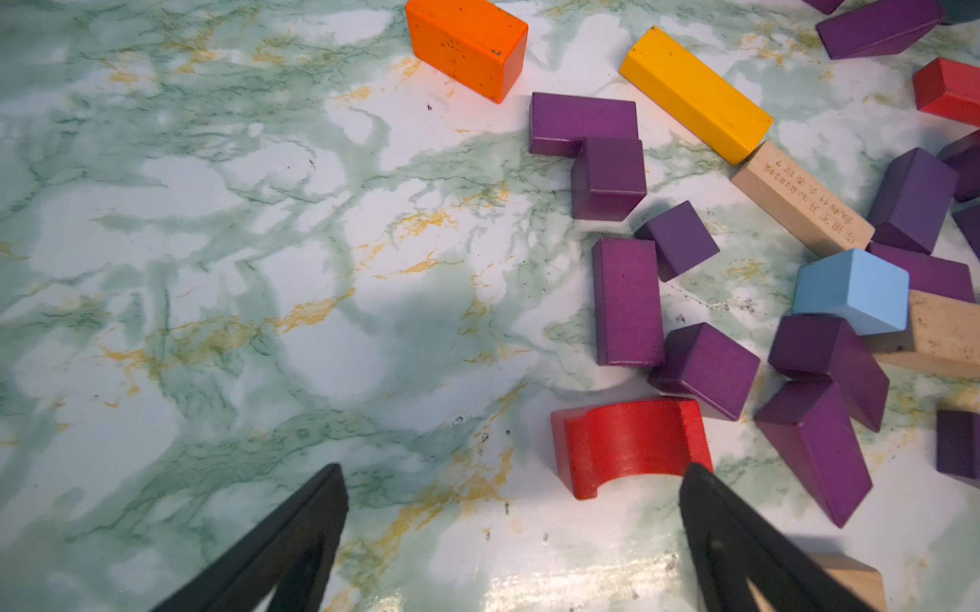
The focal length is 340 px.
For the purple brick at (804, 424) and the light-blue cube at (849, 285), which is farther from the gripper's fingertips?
light-blue cube
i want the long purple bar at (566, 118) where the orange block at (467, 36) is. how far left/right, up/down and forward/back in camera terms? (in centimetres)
left: 5.3 / up: 3.4 / back: 1.2
